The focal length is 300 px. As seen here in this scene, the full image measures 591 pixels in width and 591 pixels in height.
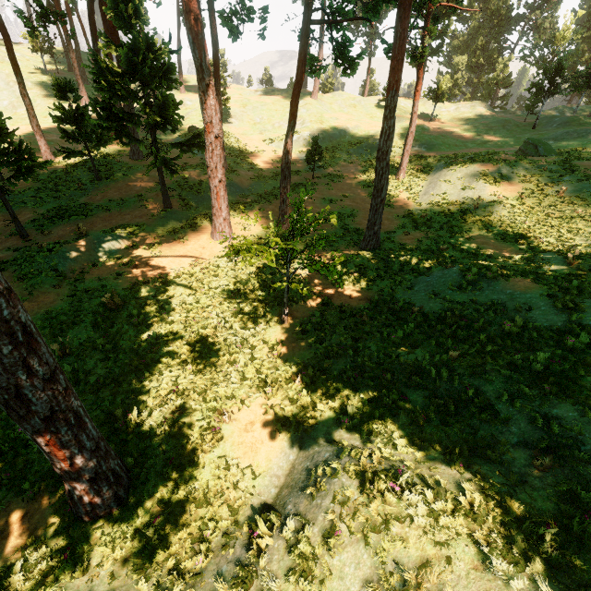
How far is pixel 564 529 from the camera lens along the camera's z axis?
4961 mm

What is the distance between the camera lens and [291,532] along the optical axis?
19.0ft

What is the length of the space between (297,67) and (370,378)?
1524 cm

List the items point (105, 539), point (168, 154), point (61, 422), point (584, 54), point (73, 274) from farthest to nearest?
point (584, 54)
point (168, 154)
point (73, 274)
point (105, 539)
point (61, 422)

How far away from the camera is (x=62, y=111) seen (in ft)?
60.7

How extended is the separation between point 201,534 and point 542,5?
83.7 m

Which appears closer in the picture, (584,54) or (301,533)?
(301,533)

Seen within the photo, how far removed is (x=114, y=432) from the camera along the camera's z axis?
333 inches

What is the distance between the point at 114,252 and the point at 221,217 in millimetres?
6012

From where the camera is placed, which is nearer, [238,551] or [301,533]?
[301,533]

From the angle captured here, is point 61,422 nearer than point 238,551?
Yes

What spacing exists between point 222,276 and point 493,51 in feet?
242

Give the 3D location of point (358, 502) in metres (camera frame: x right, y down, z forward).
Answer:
(1.21, 3.97, 5.66)

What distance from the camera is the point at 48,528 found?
6613 mm

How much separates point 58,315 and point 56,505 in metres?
7.78

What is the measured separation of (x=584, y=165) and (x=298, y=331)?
24.8 m

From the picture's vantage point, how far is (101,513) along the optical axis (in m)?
6.75

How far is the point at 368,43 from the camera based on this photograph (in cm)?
5322

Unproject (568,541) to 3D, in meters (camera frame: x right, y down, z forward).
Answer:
(4.44, 4.00, 4.80)

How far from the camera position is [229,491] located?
24.1ft

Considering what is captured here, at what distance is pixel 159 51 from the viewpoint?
1530 cm

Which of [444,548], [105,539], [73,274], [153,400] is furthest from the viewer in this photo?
[73,274]

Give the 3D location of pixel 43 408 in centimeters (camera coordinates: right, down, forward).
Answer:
(-434, 195, 510)
